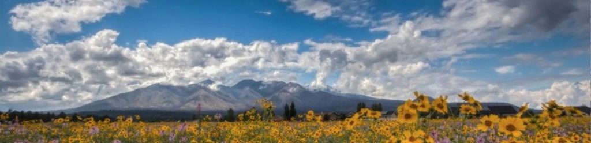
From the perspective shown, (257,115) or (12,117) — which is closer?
(257,115)

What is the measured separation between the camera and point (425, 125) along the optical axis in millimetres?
5367

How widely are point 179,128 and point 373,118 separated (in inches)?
223

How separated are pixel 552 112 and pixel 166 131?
27.3ft

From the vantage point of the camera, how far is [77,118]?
14977mm

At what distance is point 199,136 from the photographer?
9.73 metres

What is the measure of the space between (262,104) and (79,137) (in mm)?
4147

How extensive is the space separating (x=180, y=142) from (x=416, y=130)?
6867mm

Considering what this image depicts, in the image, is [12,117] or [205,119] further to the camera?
[12,117]

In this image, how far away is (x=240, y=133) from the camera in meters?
9.89

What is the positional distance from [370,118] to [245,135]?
11.6 ft

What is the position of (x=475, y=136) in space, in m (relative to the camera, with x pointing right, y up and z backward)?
(3.98, -1.44, -10.20)

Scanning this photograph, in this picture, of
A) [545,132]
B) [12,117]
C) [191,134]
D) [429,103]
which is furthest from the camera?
[12,117]

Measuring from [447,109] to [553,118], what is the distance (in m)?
1.15

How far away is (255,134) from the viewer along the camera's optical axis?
10.1 meters

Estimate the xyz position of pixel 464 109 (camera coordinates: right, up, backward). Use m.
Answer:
(1.89, -0.43, -5.12)

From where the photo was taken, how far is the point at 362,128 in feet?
46.1

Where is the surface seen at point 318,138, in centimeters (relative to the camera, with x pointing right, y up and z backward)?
(51, -148, -1012)

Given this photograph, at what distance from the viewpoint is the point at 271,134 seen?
9734 millimetres

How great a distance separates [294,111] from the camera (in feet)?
206

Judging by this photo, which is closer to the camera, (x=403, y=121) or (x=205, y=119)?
(x=403, y=121)

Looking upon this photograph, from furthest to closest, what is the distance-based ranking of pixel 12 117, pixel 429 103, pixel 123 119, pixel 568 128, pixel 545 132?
1. pixel 12 117
2. pixel 568 128
3. pixel 123 119
4. pixel 545 132
5. pixel 429 103

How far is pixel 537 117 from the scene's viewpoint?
5020 mm
